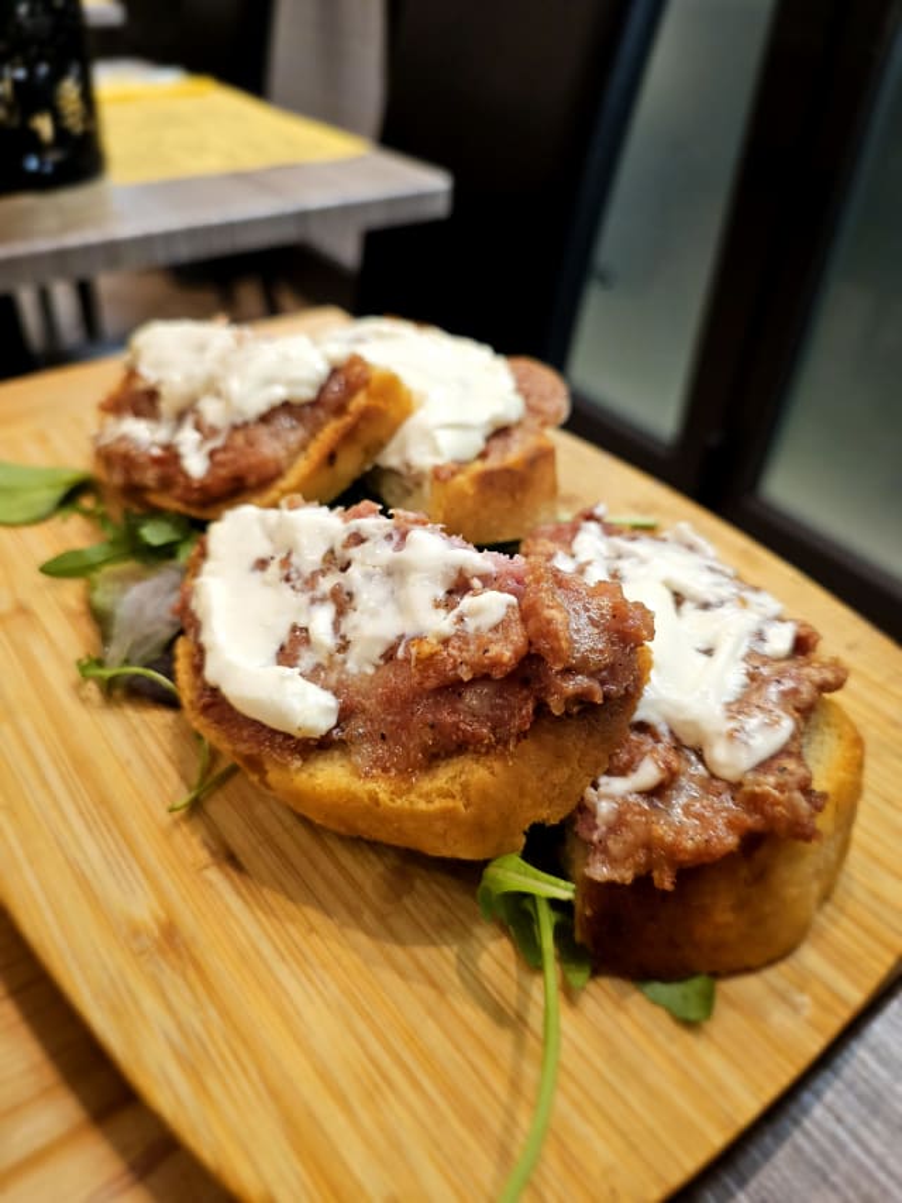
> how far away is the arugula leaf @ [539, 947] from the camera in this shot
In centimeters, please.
24 centimeters, roughly.
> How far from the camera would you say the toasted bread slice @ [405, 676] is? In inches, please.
10 inches.
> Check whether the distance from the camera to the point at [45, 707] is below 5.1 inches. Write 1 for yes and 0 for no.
0
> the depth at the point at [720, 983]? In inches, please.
It's 9 inches away.
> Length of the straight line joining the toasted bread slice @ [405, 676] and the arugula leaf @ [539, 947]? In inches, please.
About 2 inches apart.
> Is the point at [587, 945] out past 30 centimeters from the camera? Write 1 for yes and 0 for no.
0
